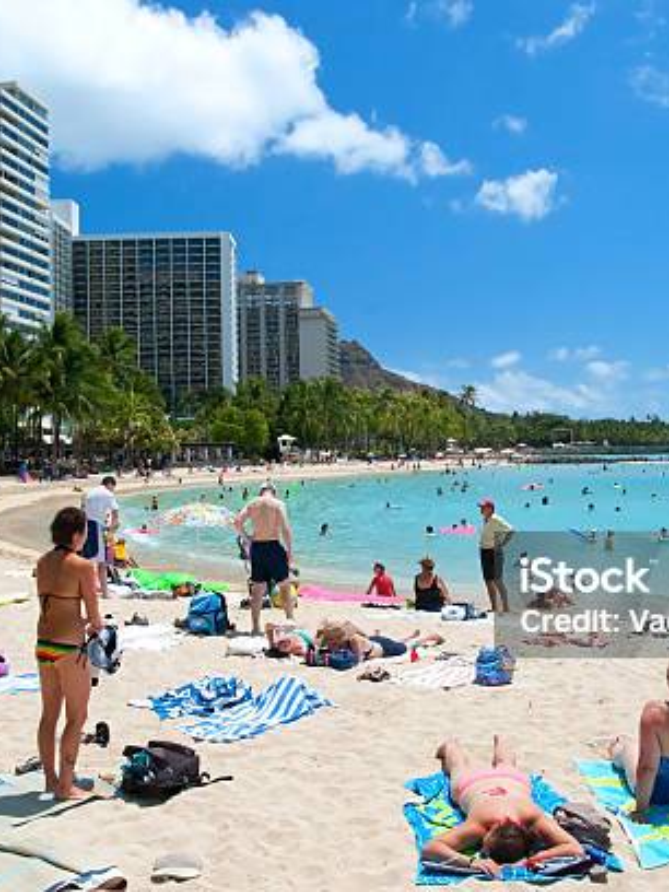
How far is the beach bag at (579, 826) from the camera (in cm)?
441.4
